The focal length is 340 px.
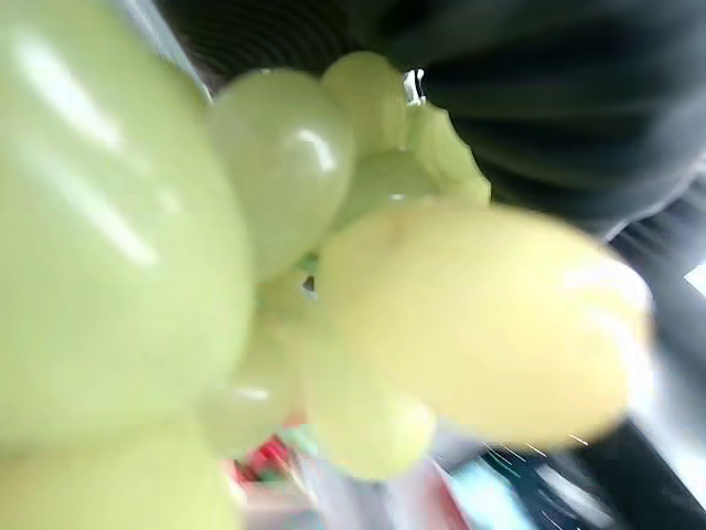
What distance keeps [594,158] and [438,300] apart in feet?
0.152

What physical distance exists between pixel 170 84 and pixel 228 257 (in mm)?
35

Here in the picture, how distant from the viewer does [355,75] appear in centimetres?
11.5

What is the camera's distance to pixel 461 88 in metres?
0.091

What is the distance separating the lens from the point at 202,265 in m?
0.067

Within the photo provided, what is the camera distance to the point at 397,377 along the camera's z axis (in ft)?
0.289

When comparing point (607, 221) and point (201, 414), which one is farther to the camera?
point (607, 221)

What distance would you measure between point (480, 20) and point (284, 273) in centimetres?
7.0

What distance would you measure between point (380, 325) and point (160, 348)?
4.7 centimetres

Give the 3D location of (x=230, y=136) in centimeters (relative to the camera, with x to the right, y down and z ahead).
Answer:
(-2.8, -3.3, 7.8)

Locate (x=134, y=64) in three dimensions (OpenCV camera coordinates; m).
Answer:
(-0.040, -0.039, 0.062)

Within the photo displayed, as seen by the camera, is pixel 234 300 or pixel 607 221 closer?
pixel 234 300

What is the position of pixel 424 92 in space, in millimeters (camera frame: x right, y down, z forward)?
(19, -55, 99)

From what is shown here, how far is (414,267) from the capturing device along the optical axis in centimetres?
8.3

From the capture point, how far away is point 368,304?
87 millimetres

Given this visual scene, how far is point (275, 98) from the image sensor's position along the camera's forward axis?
79mm

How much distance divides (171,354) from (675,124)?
0.358 feet

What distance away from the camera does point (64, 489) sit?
54 mm

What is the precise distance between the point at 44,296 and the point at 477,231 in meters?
0.085

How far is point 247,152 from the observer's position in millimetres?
78
